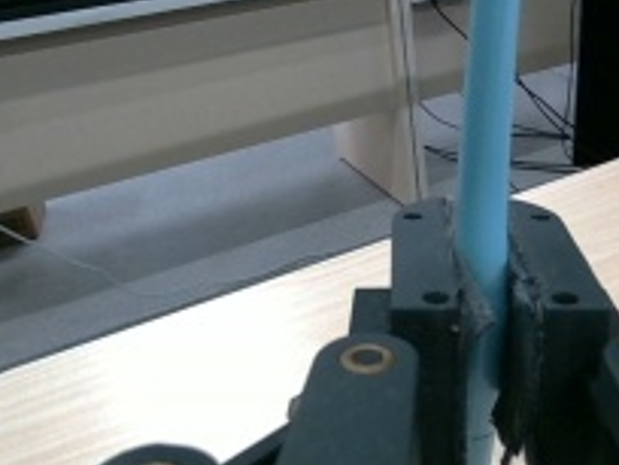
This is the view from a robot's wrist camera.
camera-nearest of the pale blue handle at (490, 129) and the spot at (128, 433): pale blue handle at (490, 129)
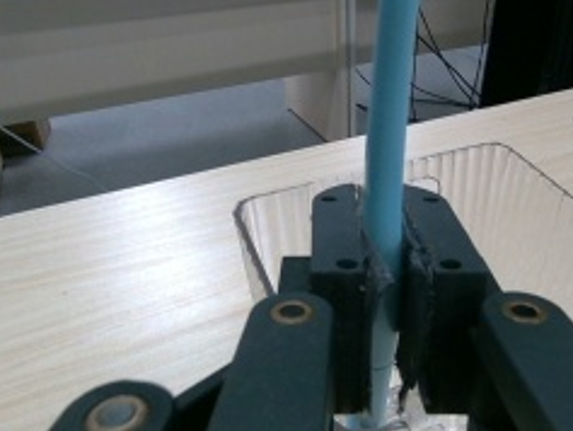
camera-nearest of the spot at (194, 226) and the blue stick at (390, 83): blue stick at (390, 83)
